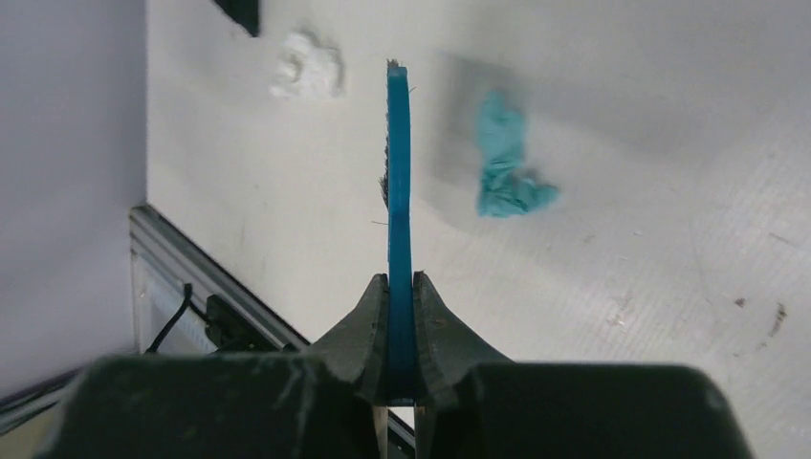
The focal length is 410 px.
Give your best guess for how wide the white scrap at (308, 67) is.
47 mm.
